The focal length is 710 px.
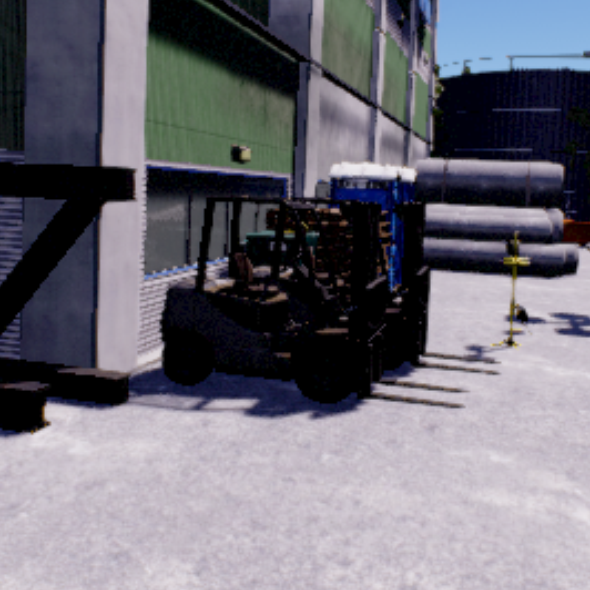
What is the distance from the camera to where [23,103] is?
810cm

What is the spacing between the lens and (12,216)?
8.34m

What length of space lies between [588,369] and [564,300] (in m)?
6.95

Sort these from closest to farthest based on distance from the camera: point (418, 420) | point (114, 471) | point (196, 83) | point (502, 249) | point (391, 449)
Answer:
point (114, 471)
point (391, 449)
point (418, 420)
point (196, 83)
point (502, 249)

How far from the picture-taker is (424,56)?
33401 millimetres

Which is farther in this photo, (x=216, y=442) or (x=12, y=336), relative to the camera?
(x=12, y=336)

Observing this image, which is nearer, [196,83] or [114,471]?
[114,471]

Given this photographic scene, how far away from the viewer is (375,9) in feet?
72.2

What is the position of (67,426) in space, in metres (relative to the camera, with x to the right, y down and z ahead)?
(-2.13, 1.21, 6.93)

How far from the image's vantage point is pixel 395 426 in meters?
7.24

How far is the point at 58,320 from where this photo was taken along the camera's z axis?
26.5ft

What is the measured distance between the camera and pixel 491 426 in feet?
24.1

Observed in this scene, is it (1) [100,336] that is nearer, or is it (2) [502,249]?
(1) [100,336]

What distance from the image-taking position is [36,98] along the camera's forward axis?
25.6 feet

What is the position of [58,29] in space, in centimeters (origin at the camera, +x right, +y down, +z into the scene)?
(-257, -292, 762)

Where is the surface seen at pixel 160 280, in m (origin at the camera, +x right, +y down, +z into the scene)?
(-1.82, -0.24, 9.80)

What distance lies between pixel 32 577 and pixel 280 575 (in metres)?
1.45

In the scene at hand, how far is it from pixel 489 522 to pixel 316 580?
59.4 inches

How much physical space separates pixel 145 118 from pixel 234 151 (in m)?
2.77

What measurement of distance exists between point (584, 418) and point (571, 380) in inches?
64.3

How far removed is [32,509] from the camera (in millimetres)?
5253

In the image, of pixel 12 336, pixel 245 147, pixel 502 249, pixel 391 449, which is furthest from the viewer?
pixel 502 249

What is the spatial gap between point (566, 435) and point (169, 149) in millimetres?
6125
